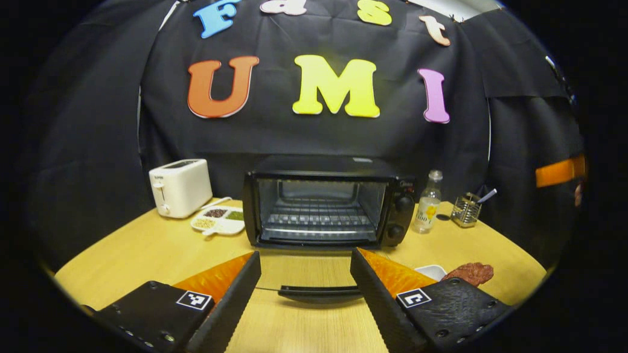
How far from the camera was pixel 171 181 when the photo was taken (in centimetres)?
41.6

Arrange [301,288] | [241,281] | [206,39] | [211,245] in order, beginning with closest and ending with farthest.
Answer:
[241,281] < [301,288] < [211,245] < [206,39]

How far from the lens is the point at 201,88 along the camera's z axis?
0.596m

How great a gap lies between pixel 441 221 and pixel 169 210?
816 millimetres

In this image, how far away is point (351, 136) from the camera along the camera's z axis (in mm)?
683

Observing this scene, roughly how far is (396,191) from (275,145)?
475 mm

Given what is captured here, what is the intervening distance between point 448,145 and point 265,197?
0.802m

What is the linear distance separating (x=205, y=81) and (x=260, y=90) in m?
0.249

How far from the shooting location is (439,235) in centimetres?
42.5

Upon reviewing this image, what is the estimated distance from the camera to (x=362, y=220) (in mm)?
452

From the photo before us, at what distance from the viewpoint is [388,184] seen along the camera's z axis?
337 millimetres

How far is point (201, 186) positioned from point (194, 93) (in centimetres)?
43.3

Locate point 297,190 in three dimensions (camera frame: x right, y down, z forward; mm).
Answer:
(-50, 50, 581)

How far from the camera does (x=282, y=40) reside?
1.947 feet

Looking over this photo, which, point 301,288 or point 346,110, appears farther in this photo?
point 346,110

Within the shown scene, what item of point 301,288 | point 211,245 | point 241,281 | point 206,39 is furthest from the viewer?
point 206,39

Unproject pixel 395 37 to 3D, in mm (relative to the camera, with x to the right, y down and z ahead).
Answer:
(397, -735, 613)

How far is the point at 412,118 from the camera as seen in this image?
0.680 m

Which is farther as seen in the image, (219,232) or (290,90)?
(290,90)

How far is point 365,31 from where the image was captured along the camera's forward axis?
60.4cm

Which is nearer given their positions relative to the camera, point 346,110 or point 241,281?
point 241,281

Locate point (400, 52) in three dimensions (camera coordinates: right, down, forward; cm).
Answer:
(39.9, -62.7, 62.9)

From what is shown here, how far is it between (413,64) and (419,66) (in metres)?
0.031
